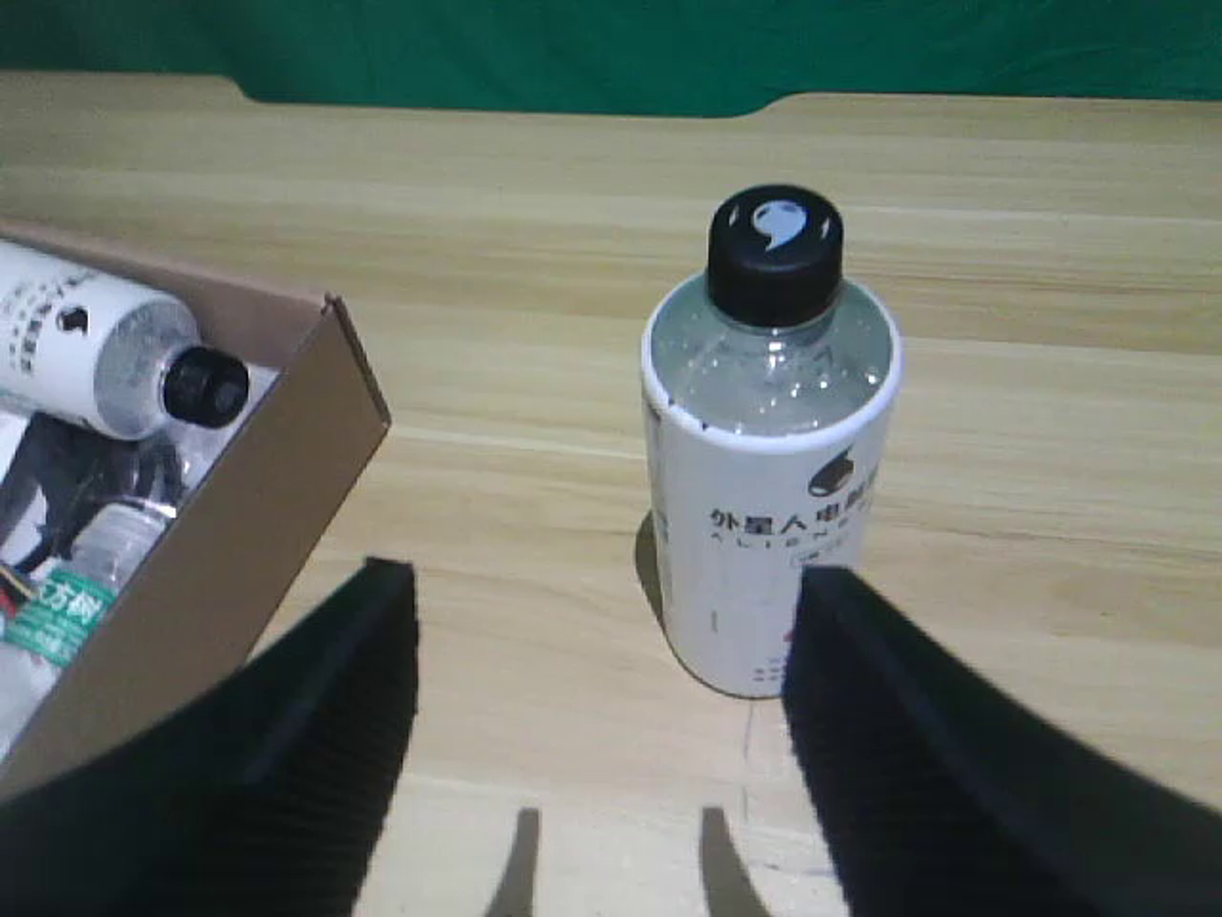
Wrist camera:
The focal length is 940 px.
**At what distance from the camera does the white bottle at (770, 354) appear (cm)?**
21.6 cm.

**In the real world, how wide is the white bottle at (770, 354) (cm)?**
5.8 cm.

